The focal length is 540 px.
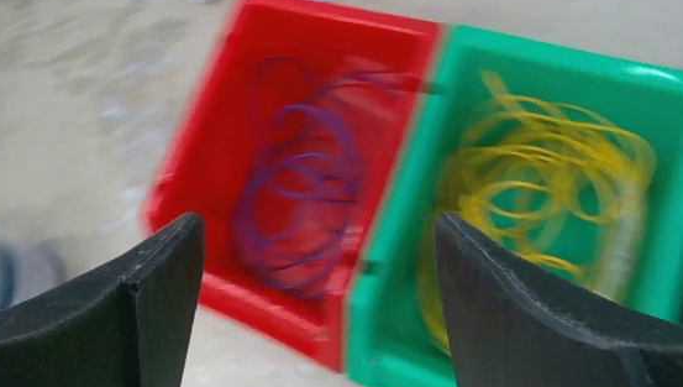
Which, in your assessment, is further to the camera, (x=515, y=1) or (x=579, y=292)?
(x=515, y=1)

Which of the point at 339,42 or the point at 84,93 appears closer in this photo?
the point at 339,42

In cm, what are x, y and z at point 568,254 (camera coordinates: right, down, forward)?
(11.3, 3.0, 27.3)

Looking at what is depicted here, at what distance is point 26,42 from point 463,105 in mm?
384

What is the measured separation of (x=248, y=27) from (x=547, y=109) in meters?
0.164

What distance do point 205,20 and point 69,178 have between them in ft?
0.516

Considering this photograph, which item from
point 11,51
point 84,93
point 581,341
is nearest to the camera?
point 581,341

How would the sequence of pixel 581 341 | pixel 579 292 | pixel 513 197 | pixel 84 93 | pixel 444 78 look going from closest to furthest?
pixel 581 341 < pixel 579 292 < pixel 444 78 < pixel 513 197 < pixel 84 93

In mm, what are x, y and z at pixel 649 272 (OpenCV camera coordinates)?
(120, 31, 214)

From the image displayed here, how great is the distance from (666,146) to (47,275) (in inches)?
14.67

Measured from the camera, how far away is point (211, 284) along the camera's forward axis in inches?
11.67

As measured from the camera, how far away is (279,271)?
1.084 ft

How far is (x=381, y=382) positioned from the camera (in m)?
0.267

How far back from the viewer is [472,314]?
116 millimetres

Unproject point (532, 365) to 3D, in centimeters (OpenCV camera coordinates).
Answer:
(2.9, 2.6, 8.4)

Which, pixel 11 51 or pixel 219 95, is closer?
pixel 219 95

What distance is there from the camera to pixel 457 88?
257 millimetres

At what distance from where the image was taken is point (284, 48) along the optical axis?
12.61 inches

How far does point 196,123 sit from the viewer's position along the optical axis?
0.284m

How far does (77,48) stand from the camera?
42.5cm

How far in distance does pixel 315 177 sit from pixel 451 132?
99 millimetres

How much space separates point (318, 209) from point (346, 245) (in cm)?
9.1

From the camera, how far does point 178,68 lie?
0.393m
